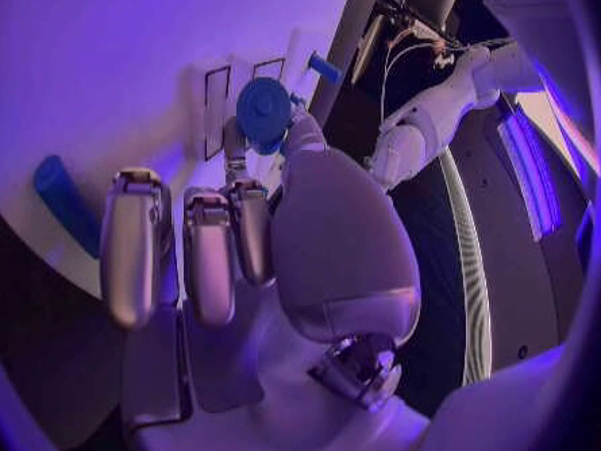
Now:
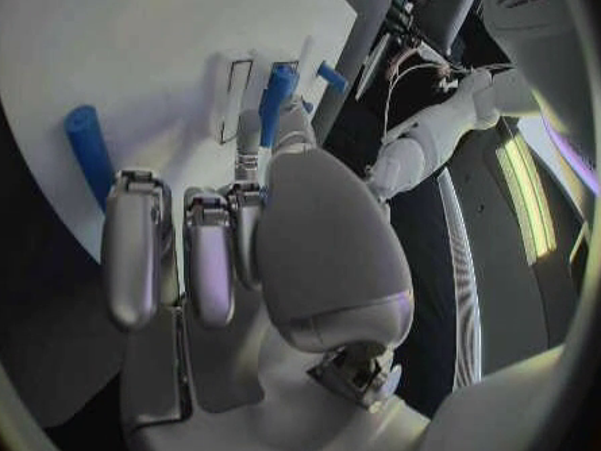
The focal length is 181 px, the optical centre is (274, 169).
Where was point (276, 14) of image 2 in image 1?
[254, 10]
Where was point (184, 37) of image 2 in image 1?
[148, 57]
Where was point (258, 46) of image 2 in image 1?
[236, 50]
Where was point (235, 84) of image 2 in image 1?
[213, 95]
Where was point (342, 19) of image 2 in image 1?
[331, 6]
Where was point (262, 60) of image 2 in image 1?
[242, 64]
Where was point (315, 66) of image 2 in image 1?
[305, 59]
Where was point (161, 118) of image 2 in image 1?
[136, 147]
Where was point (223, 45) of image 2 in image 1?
[195, 55]
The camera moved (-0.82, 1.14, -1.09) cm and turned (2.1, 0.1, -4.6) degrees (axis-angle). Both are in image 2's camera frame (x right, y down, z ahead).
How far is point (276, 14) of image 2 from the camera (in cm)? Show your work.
Same point in image 1: (254, 10)
Lens distortion: too large to triangulate
Depth ≈ 12.0 cm
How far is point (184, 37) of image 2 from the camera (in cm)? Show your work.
Same point in image 1: (148, 57)
Lens distortion: too large to triangulate
Depth ≈ 7.8 cm
